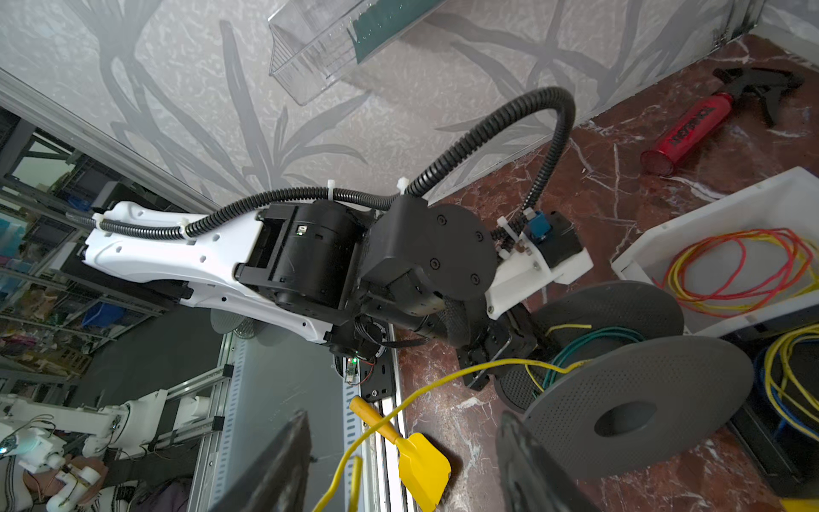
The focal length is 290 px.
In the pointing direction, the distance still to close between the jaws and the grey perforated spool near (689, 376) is 0.098 m.
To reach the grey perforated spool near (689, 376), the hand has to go right.
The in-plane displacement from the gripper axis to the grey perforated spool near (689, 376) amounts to 0.229 m right and 0.090 m down.
